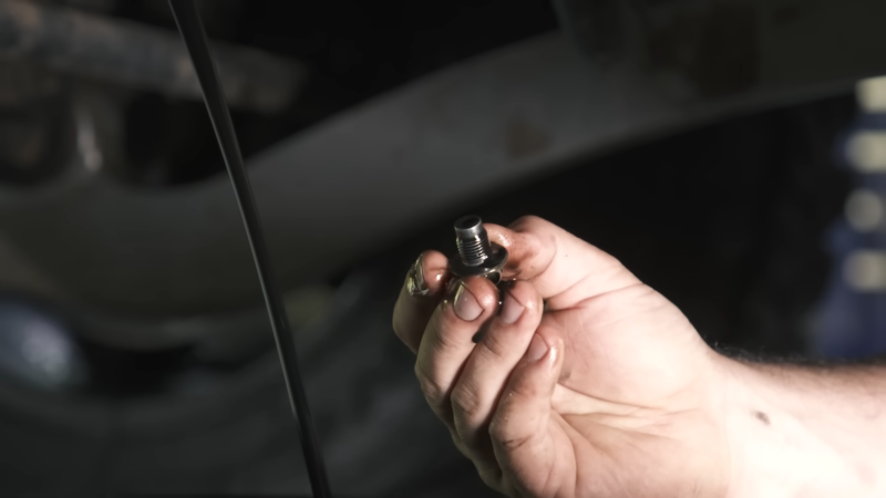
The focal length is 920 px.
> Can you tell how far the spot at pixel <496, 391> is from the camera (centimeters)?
approx. 39.9 centimeters
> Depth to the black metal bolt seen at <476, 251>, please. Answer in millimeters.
approx. 352 millimeters
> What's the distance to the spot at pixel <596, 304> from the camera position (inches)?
approx. 16.6 inches
